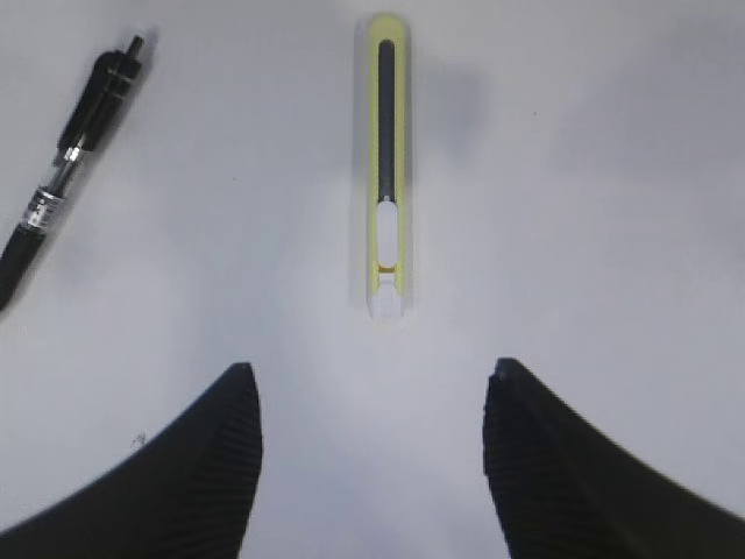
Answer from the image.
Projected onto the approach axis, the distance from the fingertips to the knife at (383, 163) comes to 132 millimeters.
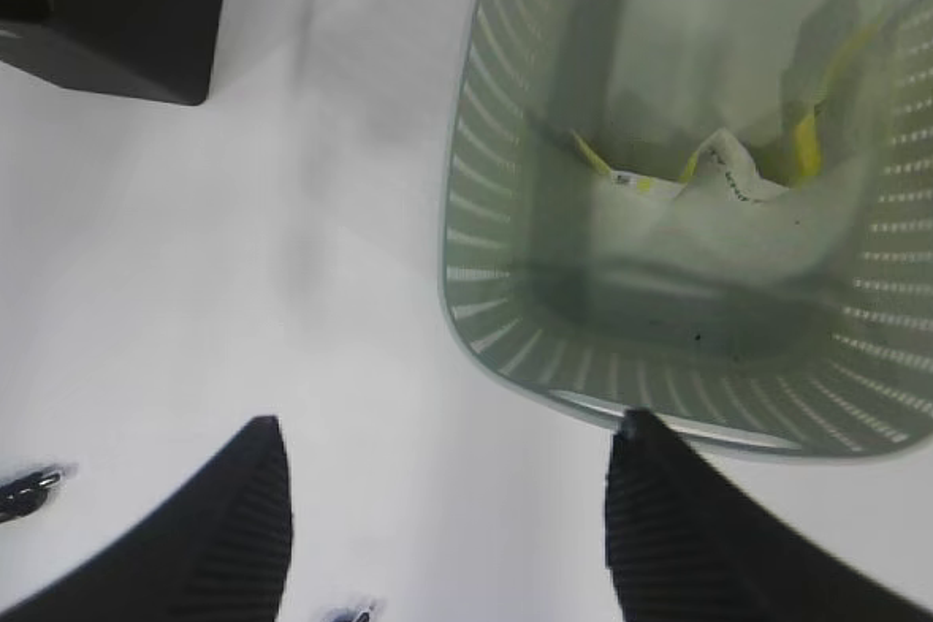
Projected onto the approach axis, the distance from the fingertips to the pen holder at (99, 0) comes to 179 millimeters.
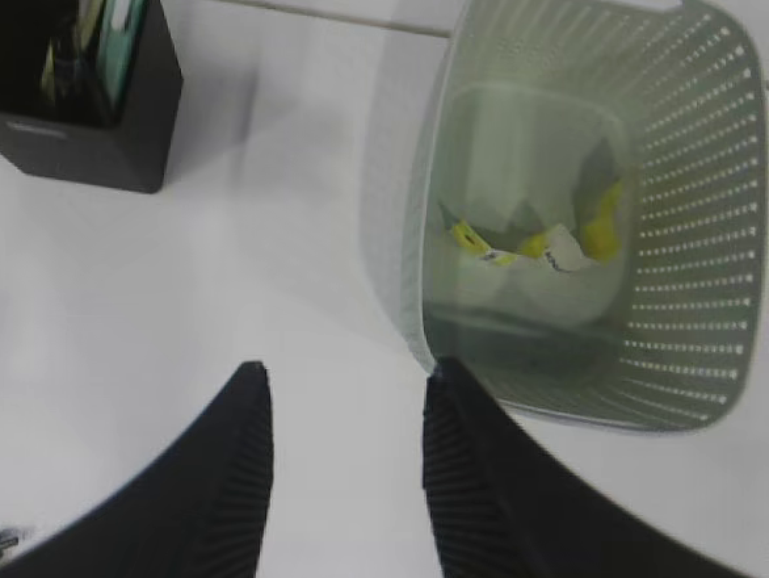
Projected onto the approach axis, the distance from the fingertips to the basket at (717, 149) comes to 211 millimeters.
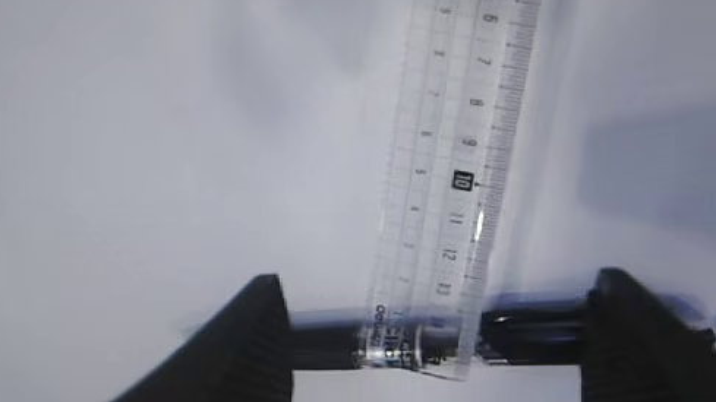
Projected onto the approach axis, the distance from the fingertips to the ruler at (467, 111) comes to 65 millimeters.
